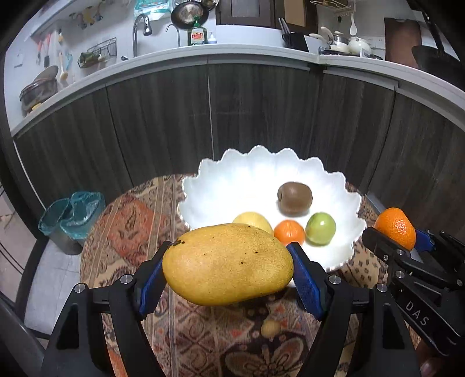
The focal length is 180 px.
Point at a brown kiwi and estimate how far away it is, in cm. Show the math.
Pixel: (294, 195)
Endpoints: (295, 182), (295, 215)
Apparent size = 215 - 182 = 33 px
Physical size ≈ 5.5 cm
Depth = focal length * physical size / apparent size = 180 * 5.5 / 33 = 30.0 cm
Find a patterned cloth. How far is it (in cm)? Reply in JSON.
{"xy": [192, 340], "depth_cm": 15.3}
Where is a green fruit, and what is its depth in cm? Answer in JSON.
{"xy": [320, 229], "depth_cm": 22.4}
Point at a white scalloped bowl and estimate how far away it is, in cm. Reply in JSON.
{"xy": [238, 184], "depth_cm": 35.1}
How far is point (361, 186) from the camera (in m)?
0.459
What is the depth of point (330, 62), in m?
0.427
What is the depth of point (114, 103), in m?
0.513
